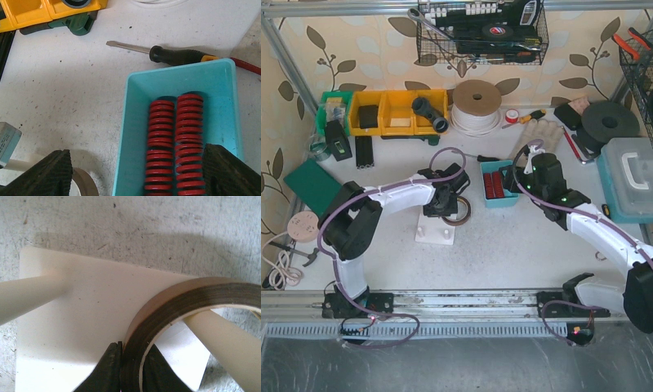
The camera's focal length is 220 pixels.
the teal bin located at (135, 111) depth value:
240 mm
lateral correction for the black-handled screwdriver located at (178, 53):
right
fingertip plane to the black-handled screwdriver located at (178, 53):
199 mm
